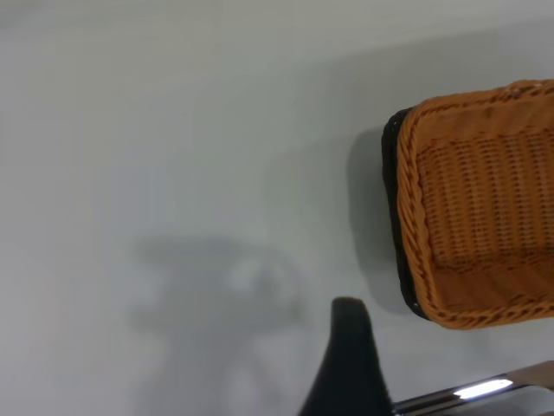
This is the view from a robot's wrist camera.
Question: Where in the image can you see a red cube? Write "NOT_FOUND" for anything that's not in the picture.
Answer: NOT_FOUND

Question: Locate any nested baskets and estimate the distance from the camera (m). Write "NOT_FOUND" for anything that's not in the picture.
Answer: <476, 199>, 0.548 m

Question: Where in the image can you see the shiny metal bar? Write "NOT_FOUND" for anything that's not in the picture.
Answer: <484, 390>

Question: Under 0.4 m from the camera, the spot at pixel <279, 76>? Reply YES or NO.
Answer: NO

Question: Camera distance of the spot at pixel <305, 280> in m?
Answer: 0.570

